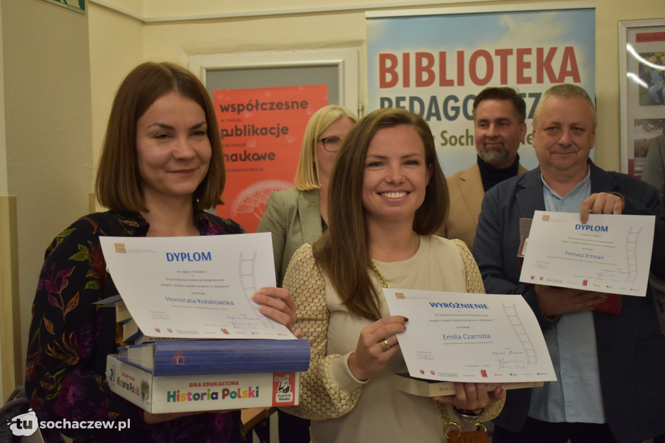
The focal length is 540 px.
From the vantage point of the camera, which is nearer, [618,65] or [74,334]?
[74,334]

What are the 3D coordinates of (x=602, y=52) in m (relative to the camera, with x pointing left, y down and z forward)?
(-1.87, -1.17, 3.75)

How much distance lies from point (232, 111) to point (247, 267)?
10.4 feet

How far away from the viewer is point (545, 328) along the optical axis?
204 cm

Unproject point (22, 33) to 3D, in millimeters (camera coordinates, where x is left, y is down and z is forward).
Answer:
(928, -563, 1618)

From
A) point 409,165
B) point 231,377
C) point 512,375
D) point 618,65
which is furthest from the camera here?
point 618,65

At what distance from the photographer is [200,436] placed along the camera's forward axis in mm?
1352

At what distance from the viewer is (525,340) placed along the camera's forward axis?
4.69ft

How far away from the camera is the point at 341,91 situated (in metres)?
4.08

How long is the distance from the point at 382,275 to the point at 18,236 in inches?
43.0

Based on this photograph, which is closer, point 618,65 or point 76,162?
point 76,162

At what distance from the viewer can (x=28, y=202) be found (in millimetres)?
1645

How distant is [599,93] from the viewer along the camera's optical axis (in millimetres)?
3752

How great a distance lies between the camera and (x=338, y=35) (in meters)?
4.09

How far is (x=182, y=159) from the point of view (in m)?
1.44

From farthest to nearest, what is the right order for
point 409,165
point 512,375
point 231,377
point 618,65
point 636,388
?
point 618,65, point 636,388, point 409,165, point 512,375, point 231,377

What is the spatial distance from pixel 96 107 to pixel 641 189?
3462 millimetres

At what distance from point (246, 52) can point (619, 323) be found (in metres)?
3.26

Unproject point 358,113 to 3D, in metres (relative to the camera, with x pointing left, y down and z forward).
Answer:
(-0.19, -0.80, 4.04)

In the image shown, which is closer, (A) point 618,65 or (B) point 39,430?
(B) point 39,430

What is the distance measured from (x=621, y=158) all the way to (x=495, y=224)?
199 cm

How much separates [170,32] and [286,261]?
8.57 feet

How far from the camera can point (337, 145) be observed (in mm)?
2740
